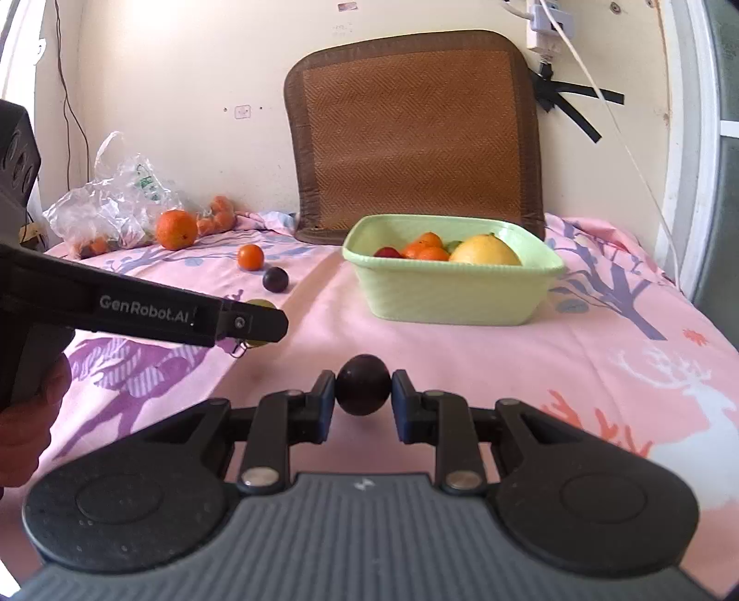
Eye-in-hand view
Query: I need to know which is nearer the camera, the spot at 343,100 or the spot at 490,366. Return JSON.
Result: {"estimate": "spot at 490,366"}
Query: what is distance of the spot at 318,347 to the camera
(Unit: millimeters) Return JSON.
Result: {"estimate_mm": 232}
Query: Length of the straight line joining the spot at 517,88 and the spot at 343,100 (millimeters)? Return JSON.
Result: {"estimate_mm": 266}
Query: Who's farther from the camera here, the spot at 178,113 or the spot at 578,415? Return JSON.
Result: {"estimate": "spot at 178,113"}
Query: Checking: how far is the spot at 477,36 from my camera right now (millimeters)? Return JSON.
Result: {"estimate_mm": 381}
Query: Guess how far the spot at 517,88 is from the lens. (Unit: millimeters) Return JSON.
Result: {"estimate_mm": 397}
